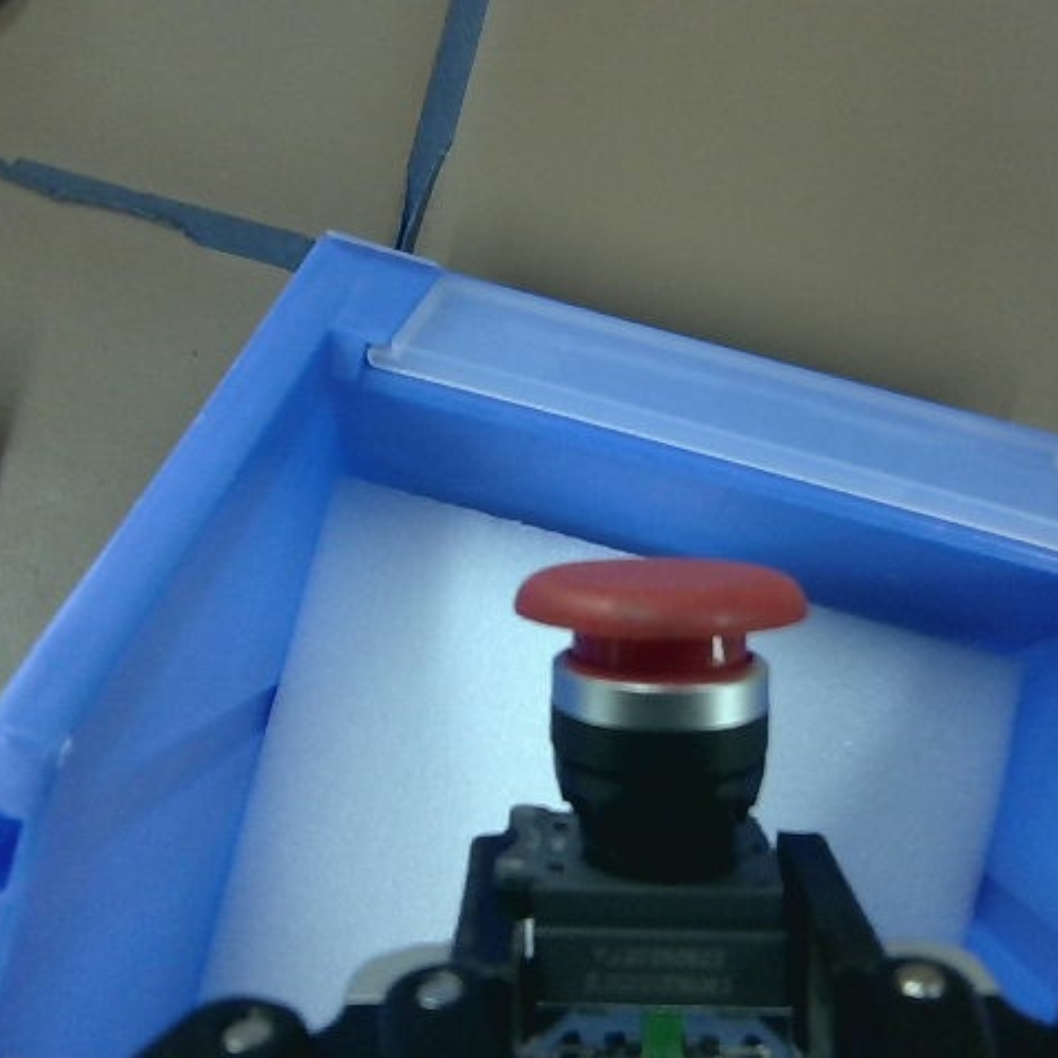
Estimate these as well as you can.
- Give me the longest visible dimension of the red-capped button at x=665, y=616. Report lengths in centimetres.
- 3.7 cm end to end.
- If I'm looking through this camera, how far away is the red-capped button at x=665, y=616 (centimetres)?
- It's 13.6 cm away.
